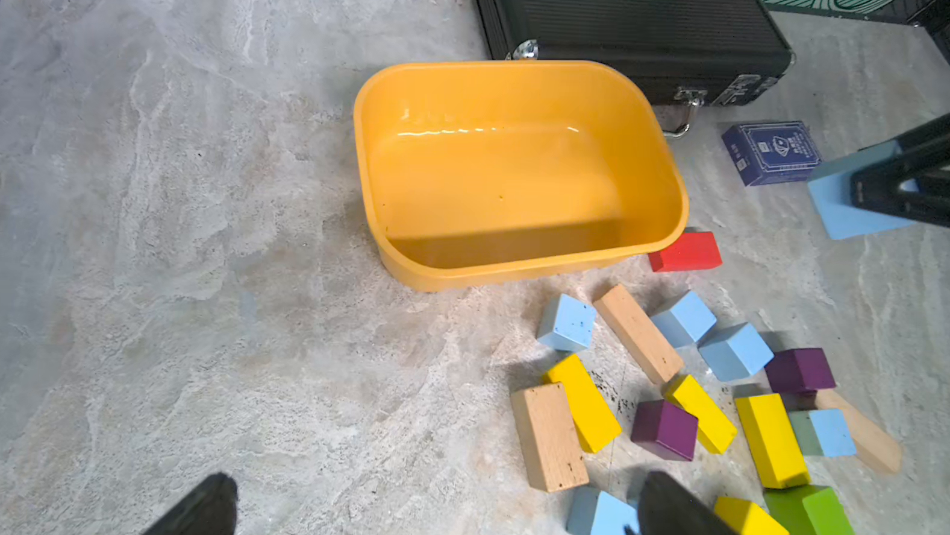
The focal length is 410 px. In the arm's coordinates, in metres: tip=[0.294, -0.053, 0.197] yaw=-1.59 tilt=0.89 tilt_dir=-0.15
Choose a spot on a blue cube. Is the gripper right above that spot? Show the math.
Blue cube: pixel (687, 317)
Going straight down, the gripper lands at: (390, 459)
Offset right in the picture ≈ 0.222 m
Offset up in the picture ≈ 0.091 m
Picture right, in the arm's axes = (cos(yaw), sin(yaw)) = (cos(-1.59), sin(-1.59)) = (-0.019, -1.000)
Picture up, in the arm's axes = (-sin(yaw), cos(yaw)) = (1.000, -0.019)
Move = offset right × picture right + offset up × picture up = 0.222 × (-0.019, -1.000) + 0.091 × (1.000, -0.019) = (0.087, -0.224) m
Target = tip + move = (0.294, -0.053) + (0.087, -0.224) = (0.381, -0.277) m
Length of the move = √(0.087² + (-0.224)²) = 0.240 m
Lined up (within 0.02 m)? 0.240 ≥ 0.02, so no
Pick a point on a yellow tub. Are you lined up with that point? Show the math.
Yellow tub: pixel (522, 179)
Going straight down, the gripper lands at: (390, 459)
Offset right in the picture ≈ 0.109 m
Offset up in the picture ≈ 0.211 m
Picture right, in the arm's axes = (cos(yaw), sin(yaw)) = (cos(-1.59), sin(-1.59)) = (-0.019, -1.000)
Picture up, in the arm's axes = (-sin(yaw), cos(yaw)) = (1.000, -0.019)
Move = offset right × picture right + offset up × picture up = 0.109 × (-0.019, -1.000) + 0.211 × (1.000, -0.019) = (0.209, -0.113) m
Target = tip + move = (0.294, -0.053) + (0.209, -0.113) = (0.503, -0.166) m
Length of the move = √(0.209² + (-0.113)²) = 0.238 m
Lined up (within 0.02 m)? 0.238 ≥ 0.02, so no
